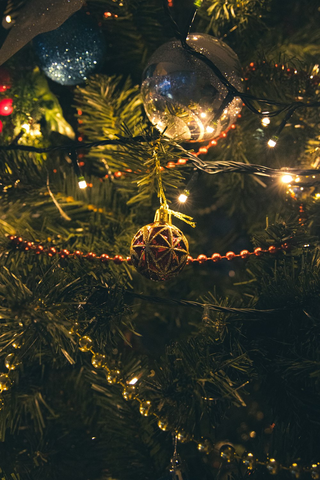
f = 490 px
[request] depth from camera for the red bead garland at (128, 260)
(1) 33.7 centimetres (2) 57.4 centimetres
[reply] (1) 33.7 centimetres
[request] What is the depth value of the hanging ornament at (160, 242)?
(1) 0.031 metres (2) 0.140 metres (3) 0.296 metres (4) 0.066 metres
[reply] (3) 0.296 metres
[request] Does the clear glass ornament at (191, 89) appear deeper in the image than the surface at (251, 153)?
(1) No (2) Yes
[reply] (1) No
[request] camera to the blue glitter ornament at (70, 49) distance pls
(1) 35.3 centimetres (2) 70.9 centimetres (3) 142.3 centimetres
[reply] (1) 35.3 centimetres
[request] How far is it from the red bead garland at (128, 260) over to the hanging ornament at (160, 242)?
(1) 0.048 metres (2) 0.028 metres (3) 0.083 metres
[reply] (1) 0.048 metres
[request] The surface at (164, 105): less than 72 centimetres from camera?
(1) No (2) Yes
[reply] (2) Yes
